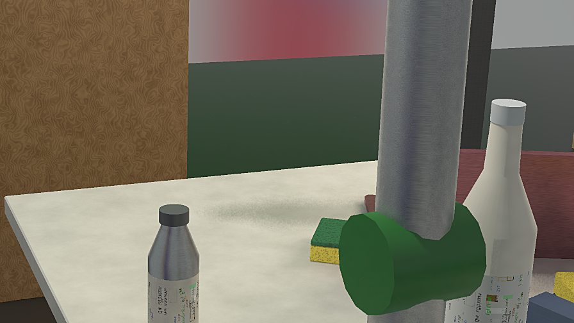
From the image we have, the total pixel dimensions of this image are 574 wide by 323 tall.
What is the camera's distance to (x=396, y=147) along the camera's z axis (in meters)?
0.766

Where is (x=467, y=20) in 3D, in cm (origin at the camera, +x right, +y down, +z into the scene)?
(13.5, -10.6, 74.4)

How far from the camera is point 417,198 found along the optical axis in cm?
77.0

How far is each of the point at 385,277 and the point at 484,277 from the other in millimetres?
160

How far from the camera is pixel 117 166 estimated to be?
8.516ft

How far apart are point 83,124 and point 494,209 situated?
5.872 feet

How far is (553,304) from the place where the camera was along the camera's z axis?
1.095 m

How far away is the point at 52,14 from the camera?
2.412m

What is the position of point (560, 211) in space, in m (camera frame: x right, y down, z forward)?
(0.348, 0.063, 1.262)

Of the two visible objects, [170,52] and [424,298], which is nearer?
[424,298]

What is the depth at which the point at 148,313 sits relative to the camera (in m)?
1.009

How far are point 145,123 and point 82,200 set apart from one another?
1135mm

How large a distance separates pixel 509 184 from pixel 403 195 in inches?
6.18

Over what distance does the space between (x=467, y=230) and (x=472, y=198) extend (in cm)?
10.6

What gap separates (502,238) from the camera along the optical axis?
880mm

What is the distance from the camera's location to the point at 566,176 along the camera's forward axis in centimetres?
121.4

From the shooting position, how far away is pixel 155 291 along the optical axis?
38.90 inches

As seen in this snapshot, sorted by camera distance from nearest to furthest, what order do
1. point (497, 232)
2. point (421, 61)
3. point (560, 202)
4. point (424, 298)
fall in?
point (421, 61), point (424, 298), point (497, 232), point (560, 202)

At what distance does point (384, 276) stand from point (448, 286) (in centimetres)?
5.8

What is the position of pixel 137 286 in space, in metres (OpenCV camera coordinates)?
(-0.180, 0.150, 1.192)

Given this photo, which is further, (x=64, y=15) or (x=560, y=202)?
(x=64, y=15)

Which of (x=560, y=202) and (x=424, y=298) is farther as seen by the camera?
(x=560, y=202)

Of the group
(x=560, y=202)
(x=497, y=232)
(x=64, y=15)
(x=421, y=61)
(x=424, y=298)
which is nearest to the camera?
(x=421, y=61)
